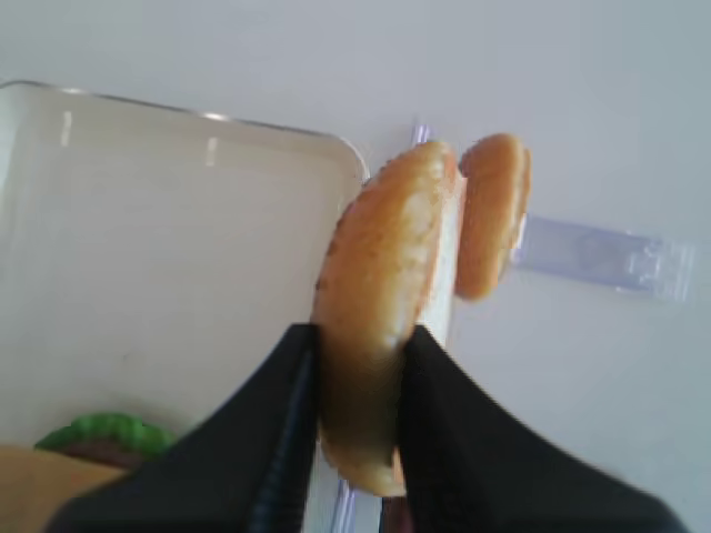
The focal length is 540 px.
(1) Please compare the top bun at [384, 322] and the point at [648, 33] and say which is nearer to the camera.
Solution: the top bun at [384, 322]
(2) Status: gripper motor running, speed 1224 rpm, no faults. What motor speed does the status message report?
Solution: 1224 rpm
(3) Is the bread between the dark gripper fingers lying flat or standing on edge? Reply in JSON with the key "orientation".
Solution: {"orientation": "standing on edge"}
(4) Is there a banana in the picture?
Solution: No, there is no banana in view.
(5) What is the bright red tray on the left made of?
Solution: The tray is white, not red; its material isn't clear.
